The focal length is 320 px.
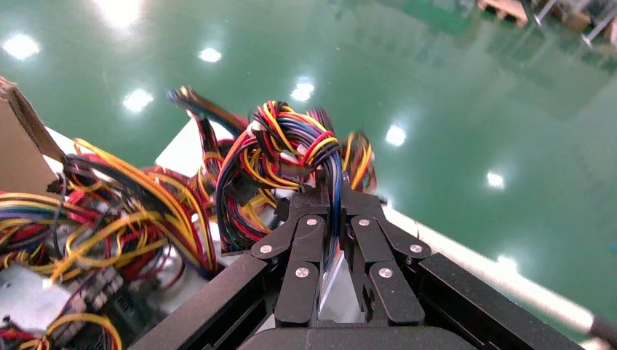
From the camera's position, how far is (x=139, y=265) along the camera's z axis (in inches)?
9.50

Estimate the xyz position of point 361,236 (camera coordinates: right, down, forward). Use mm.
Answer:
(17, 20, 107)

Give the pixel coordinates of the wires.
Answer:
[284,153]

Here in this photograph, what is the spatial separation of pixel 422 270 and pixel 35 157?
39.1cm

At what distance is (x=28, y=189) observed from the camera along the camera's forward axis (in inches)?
12.87

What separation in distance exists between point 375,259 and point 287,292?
2.9 centimetres

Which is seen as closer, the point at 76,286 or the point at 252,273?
the point at 252,273

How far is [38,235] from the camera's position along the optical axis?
0.798 ft

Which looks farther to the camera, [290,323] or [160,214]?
[160,214]

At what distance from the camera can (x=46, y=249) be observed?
0.816 ft

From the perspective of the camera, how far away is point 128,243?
0.235 meters

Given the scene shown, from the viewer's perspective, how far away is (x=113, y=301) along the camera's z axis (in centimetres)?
21.4

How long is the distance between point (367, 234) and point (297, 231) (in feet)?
0.080

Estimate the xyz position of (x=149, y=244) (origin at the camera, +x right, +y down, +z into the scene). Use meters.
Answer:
(-0.123, 0.050, 0.241)

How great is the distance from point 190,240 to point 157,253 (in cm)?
3.6

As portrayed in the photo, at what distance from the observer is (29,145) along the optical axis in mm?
311

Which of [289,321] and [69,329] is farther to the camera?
[69,329]

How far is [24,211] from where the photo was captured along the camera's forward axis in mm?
228
